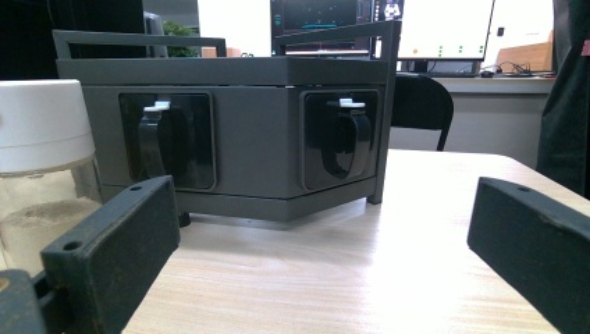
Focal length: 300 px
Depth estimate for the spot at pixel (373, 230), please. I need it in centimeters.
28.4 cm

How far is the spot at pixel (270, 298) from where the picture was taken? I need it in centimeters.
19.3 cm

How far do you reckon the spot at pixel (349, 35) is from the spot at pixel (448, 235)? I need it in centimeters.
22.5 cm

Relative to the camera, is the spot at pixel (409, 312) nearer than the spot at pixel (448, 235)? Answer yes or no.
yes

